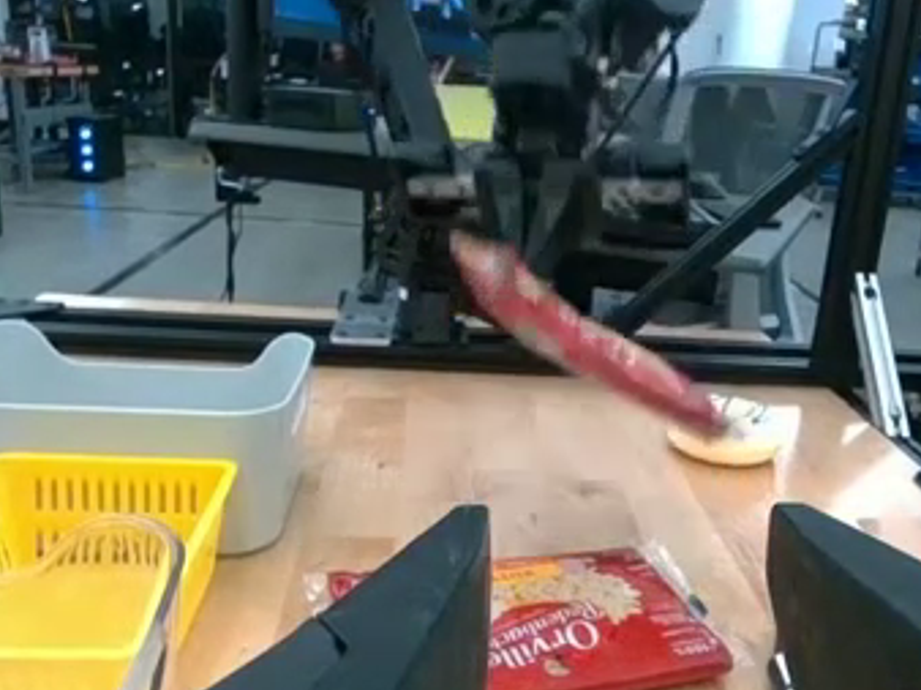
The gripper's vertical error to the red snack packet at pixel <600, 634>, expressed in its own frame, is 17 cm down.
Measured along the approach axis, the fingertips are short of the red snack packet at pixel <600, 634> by 22 cm.
